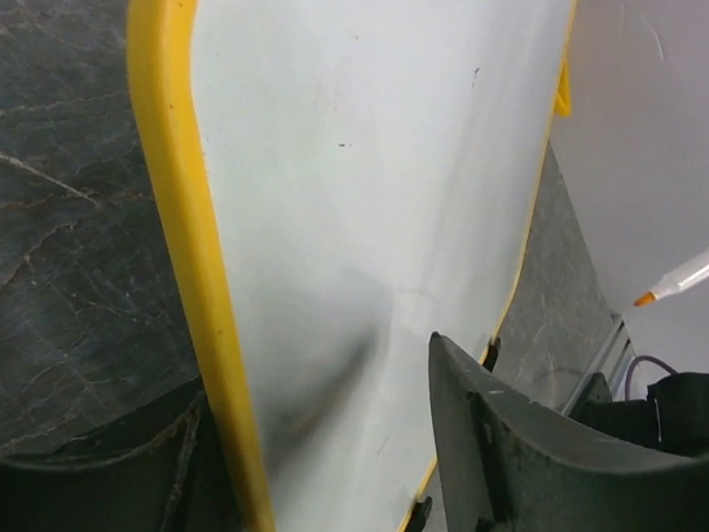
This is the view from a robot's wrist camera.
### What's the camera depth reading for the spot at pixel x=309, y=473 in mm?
About 129 mm.

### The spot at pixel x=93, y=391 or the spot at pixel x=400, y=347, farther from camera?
The spot at pixel x=93, y=391.

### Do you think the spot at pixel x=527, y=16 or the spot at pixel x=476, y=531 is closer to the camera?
The spot at pixel x=476, y=531.

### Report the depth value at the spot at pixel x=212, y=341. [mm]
About 80 mm.

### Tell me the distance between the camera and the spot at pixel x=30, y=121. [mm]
About 209 mm.

